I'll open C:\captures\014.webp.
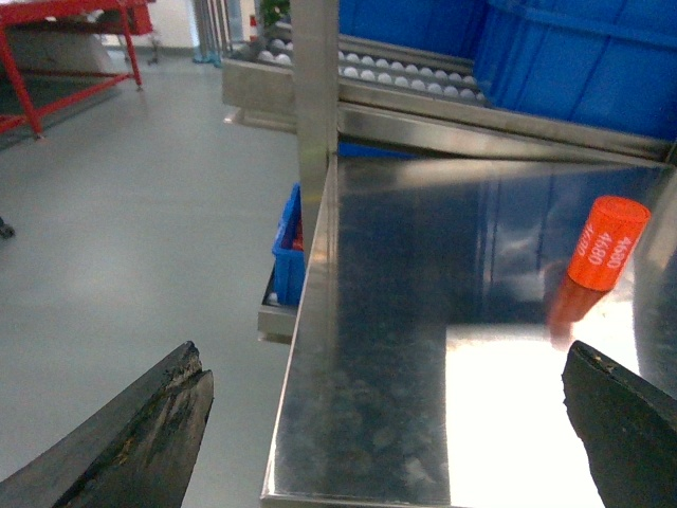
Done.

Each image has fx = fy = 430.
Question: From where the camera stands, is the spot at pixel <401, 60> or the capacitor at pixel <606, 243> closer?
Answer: the capacitor at pixel <606, 243>

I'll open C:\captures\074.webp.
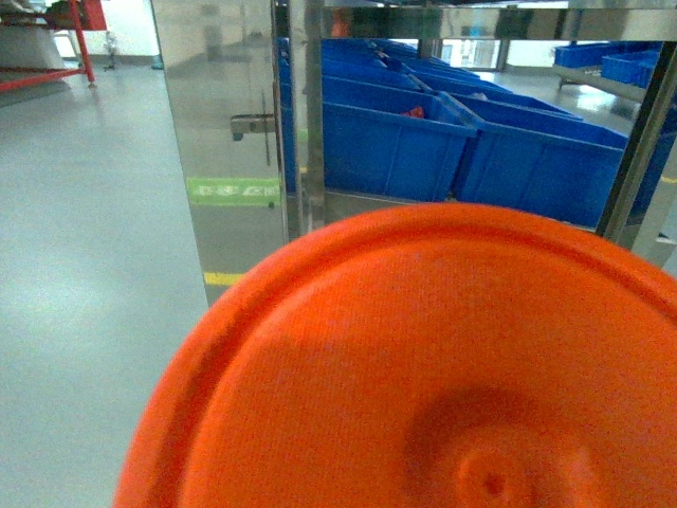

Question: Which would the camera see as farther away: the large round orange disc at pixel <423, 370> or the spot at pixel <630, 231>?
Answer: the spot at pixel <630, 231>

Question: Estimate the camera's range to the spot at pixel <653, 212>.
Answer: about 71.6 centimeters

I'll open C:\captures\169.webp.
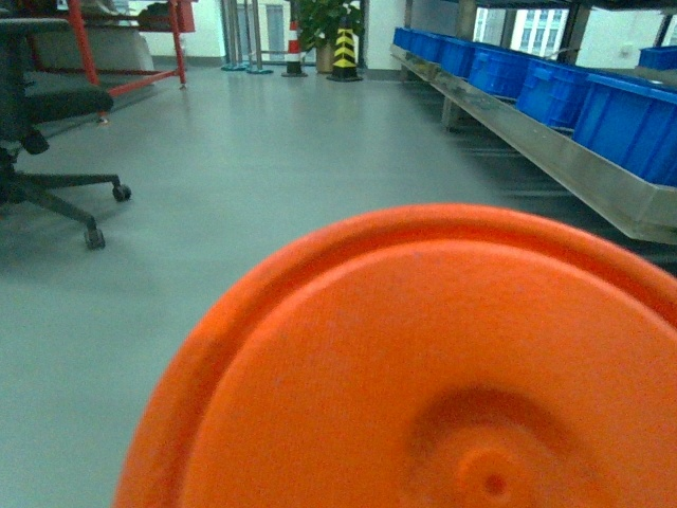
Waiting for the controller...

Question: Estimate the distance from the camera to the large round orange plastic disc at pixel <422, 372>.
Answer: about 9.1 centimeters

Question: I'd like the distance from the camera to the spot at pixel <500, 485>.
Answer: about 8.2 centimeters

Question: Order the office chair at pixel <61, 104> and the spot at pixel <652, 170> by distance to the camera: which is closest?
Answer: the spot at pixel <652, 170>

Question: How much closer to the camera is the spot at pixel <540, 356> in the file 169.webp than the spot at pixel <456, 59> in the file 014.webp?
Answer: 99.0 centimeters

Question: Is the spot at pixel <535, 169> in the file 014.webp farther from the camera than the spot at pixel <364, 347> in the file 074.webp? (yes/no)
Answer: yes

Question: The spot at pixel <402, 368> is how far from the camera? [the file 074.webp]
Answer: about 8.3 centimeters

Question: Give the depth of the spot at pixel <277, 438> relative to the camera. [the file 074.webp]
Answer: about 7.7 centimeters

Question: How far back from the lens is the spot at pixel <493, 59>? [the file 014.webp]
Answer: about 82.3 centimeters

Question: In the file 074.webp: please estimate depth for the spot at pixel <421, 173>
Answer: about 84.2 centimeters

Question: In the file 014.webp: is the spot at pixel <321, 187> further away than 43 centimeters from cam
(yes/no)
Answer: yes

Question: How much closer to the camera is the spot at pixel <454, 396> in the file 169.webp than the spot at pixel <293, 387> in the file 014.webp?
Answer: 23.0 centimeters

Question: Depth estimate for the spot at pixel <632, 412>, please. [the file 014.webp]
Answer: about 7.9 centimeters

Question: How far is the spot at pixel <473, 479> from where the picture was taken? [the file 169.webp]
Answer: about 8.2 centimeters

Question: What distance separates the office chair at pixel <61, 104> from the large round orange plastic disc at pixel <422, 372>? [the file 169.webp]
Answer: about 142.3 centimeters

